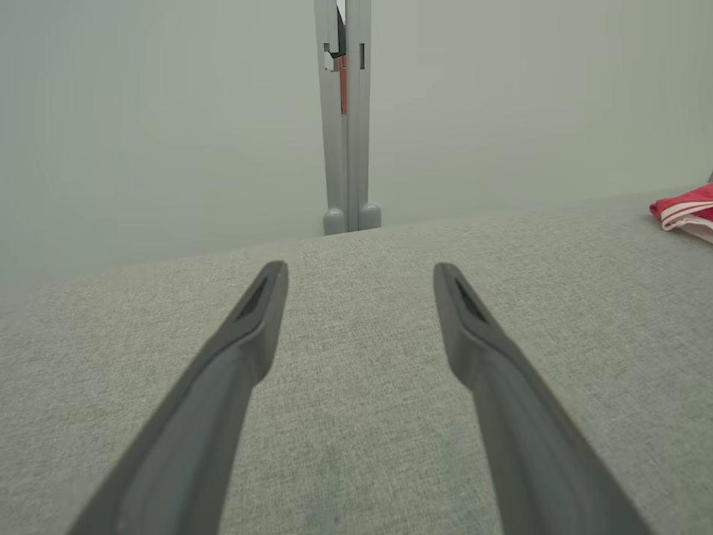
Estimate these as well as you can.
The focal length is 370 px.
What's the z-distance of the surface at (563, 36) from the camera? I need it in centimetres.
59.8 cm
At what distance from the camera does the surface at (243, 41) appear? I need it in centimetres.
47.9 cm
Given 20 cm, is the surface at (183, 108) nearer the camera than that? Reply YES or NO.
NO
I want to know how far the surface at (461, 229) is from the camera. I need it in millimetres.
317 mm
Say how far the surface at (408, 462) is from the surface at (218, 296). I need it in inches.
6.3 in
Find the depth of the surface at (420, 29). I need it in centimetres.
53.2 cm
